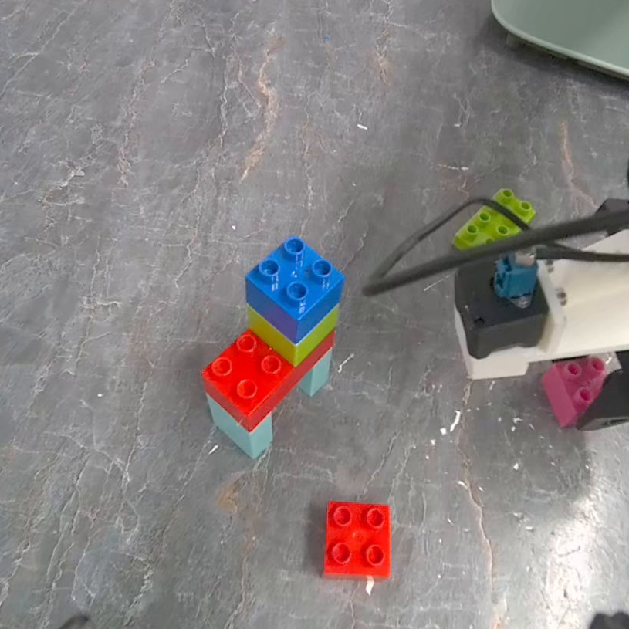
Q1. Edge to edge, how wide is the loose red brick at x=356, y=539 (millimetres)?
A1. I'd say 32 mm.

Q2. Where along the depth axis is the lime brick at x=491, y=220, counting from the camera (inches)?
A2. Its depth is about 14.8 in.

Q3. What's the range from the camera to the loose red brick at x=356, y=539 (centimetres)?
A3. Depth: 25.2 cm.

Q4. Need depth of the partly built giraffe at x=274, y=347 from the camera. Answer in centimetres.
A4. It's 25.0 cm away.

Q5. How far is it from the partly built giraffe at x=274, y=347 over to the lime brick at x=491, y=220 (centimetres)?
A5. The distance is about 20.5 cm.

